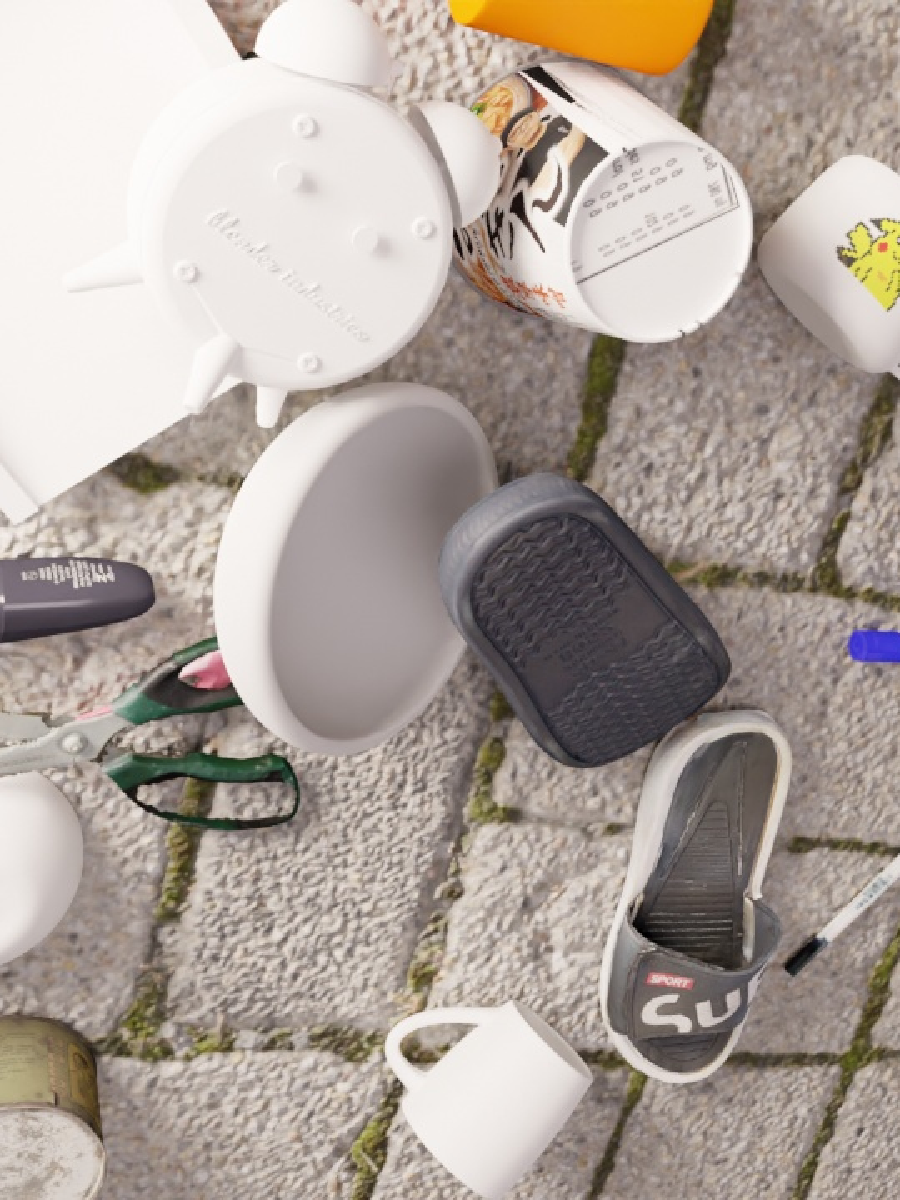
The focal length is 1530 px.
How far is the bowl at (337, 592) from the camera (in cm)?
71.6
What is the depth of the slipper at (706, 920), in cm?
92.0
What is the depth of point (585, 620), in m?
0.736
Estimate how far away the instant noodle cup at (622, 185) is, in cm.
68.3
